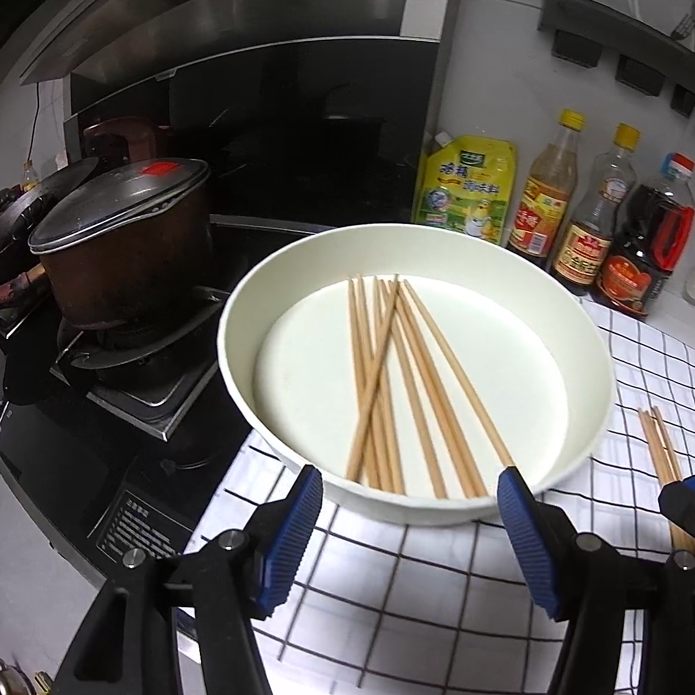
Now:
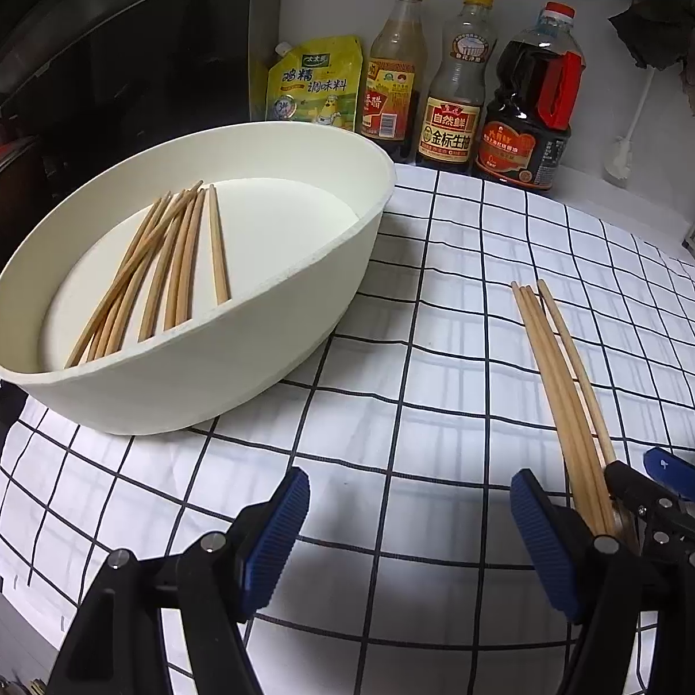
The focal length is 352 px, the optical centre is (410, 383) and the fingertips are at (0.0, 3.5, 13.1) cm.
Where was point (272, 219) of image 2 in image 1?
[483, 339]
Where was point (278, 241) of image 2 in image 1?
[499, 365]
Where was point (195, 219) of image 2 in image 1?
[413, 320]
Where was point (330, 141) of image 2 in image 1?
[529, 277]
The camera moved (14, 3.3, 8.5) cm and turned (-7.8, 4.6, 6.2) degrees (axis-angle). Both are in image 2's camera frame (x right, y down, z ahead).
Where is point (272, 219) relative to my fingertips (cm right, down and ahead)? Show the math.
In image 1: (483, 339)
Lens distortion: too large to triangulate
Depth ≈ 23.4 cm
Right of the camera ≈ -10.6 cm
Down from the camera ≈ -12.5 cm
Offset = (right, down, depth) - fingertips = (-10.6, -12.5, 23.4) - (0.0, 3.5, 13.1) = (-10.6, -16.0, 10.3) cm
If I closed now, would that point be between the fingertips? no
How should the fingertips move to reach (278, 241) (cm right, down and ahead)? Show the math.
In image 1: (499, 365)
Lens distortion: too large to triangulate
Depth ≈ 21.9 cm
Right of the camera ≈ -9.2 cm
Down from the camera ≈ -9.9 cm
Offset = (right, down, depth) - fingertips = (-9.2, -9.9, 21.9) - (0.0, 3.5, 13.1) = (-9.2, -13.4, 8.8) cm
If I closed now, would that point be between the fingertips? no
